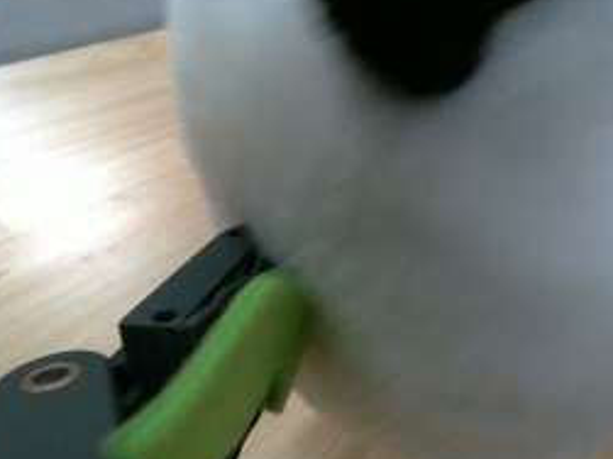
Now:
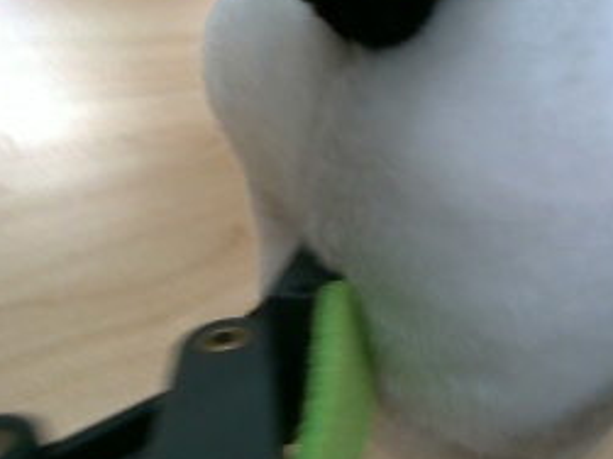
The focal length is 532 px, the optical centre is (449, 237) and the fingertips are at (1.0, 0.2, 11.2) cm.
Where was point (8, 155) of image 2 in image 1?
[0, 239]
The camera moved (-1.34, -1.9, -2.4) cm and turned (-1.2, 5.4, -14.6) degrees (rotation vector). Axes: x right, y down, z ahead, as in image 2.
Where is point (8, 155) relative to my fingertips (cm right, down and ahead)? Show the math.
Same point in image 1: (0, 239)
Lens distortion: small
Without the rotation = (0, 239) rotated by (1.2, -5.4, 14.6) degrees = (-77, 97)
Disparity in x = -77 - 8 = -85 px
Pixels from centre = -77 - 449 = -526 px
Depth = (focal length * move right - pixels from centre * move ahead) / disparity = (532 * (-1.34) - (-526) * (-2.4)) / (-85) = (-712.88 - 1262.4) / (-85) = -1975.28 / (-85) = 23.2 cm
Right of the camera ~ -19.5 cm
Down from the camera ~ -3.6 cm
From the fingertips = (right, down, depth) - fingertips = (-19.5, -3.6, 23.2) - (1.0, 0.2, 11.2) = (-20.5, -3.8, 12.0) cm
Would closing now pinch that exact spot? no
